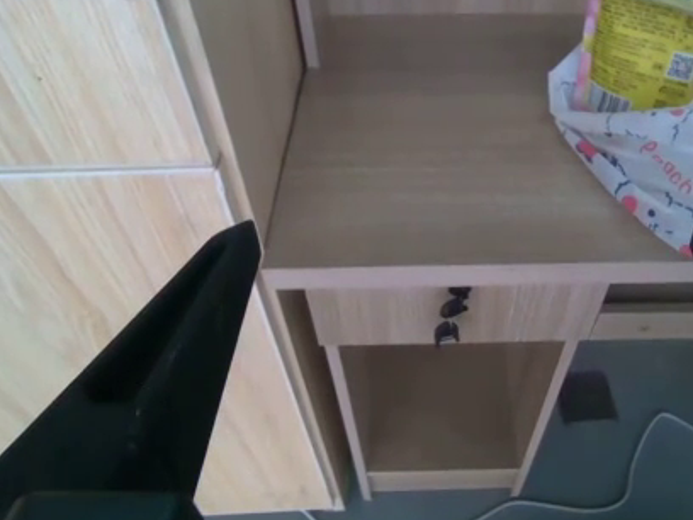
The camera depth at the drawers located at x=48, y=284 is 20.0 inches.
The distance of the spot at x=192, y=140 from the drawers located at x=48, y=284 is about 8.5 inches.
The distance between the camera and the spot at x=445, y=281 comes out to 18.6 inches.
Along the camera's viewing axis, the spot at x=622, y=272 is 17.8 inches out.
